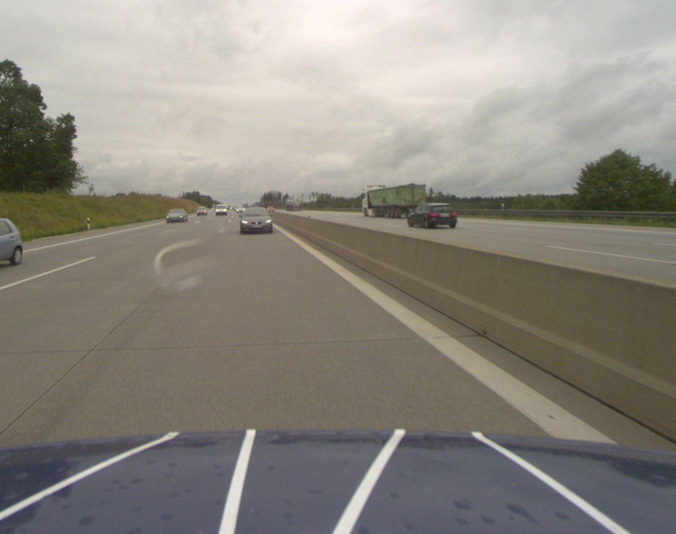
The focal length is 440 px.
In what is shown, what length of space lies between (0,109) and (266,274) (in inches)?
2188

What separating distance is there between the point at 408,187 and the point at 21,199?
35.0 meters

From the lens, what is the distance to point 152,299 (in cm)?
778

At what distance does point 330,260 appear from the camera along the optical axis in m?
12.8

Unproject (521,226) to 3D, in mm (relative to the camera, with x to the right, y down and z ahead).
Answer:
(10769, -2741, 29792)

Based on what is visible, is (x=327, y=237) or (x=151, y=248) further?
(x=151, y=248)

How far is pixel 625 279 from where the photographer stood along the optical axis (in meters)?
11.2

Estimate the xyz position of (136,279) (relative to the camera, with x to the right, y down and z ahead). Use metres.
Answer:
(-4.84, 0.33, 9.83)

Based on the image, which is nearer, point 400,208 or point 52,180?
point 400,208

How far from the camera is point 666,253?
51.6ft

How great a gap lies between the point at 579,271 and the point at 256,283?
8.03 metres

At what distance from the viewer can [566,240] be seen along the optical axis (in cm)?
2017

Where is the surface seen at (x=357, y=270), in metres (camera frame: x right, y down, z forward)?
(0.32, 0.04, 10.78)

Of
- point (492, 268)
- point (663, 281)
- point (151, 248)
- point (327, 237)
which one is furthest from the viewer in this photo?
point (151, 248)

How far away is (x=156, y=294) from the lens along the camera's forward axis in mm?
8169

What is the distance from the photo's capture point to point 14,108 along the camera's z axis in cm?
4882

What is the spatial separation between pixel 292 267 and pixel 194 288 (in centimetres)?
345

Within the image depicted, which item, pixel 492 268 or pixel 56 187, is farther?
pixel 56 187

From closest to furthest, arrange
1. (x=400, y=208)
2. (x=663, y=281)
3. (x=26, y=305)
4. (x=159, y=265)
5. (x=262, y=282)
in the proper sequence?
(x=26, y=305) → (x=262, y=282) → (x=663, y=281) → (x=159, y=265) → (x=400, y=208)

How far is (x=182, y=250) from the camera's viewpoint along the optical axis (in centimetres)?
1599

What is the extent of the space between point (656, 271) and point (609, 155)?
103ft

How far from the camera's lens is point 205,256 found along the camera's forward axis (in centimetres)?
1405

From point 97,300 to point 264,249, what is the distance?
8.72 m
